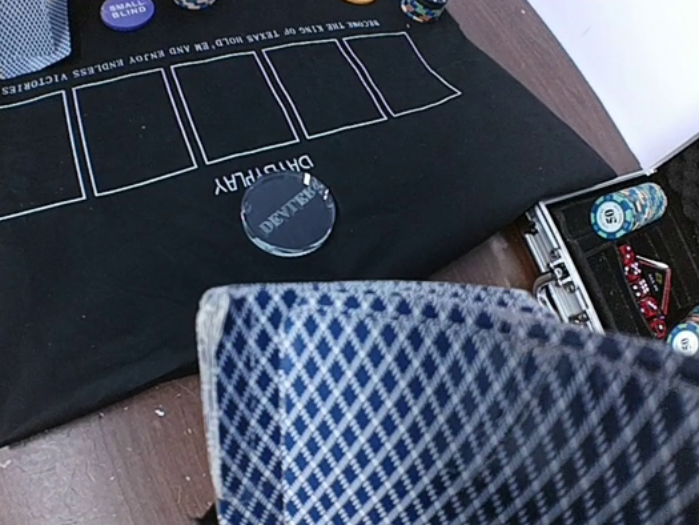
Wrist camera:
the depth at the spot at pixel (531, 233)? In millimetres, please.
Close to 331 mm.
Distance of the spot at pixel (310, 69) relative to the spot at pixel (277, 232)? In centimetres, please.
About 15.4 cm.
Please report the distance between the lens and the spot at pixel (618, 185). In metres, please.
It's about 0.375 m away.
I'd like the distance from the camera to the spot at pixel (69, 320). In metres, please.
About 0.217 m from the camera.
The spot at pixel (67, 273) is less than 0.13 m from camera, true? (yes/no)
no
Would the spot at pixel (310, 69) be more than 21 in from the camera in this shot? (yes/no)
no
